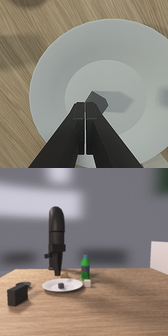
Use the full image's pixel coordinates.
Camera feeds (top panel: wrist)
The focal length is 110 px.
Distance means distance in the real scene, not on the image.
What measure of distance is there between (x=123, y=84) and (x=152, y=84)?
0.039 metres

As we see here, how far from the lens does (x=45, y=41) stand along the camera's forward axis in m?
0.155

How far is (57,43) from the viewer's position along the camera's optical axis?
0.441ft

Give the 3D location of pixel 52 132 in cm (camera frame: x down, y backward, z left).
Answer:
(7.4, -16.7, 4.8)

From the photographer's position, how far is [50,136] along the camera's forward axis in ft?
0.546

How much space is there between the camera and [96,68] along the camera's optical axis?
0.511ft

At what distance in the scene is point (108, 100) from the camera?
16.5 cm

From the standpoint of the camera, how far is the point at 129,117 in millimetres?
169

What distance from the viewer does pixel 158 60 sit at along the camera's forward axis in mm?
140

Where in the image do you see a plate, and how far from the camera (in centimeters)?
(119,76), 15.7 centimeters

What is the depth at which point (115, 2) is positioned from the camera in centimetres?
14.0

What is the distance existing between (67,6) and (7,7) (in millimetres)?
81

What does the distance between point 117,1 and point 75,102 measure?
0.148m

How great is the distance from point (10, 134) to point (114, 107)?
0.185 m

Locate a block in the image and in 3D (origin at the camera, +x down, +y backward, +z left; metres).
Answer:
[98, 101], at (0.022, -0.140, -0.018)

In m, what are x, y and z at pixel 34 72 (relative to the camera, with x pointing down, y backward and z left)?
(-0.015, -0.143, 0.065)
